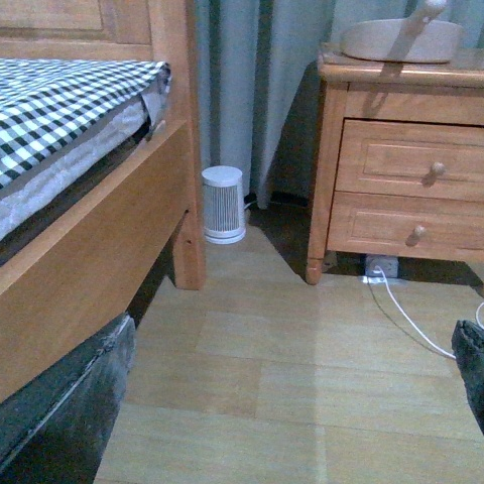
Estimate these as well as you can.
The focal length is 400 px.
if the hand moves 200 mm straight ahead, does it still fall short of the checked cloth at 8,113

yes

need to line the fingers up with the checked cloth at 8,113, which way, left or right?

left

